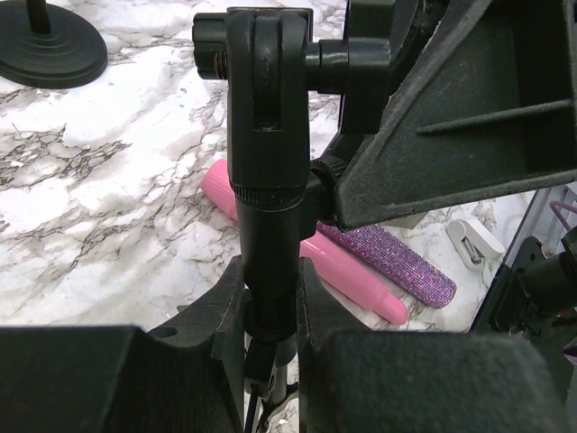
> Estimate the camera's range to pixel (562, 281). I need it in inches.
15.9 inches
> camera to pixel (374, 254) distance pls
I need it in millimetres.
359 millimetres
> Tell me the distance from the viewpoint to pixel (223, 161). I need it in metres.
0.326 metres
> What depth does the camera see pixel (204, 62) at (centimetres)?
8.2 centimetres
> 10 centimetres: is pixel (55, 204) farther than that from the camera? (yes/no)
yes
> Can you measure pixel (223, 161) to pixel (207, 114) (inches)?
4.1 inches
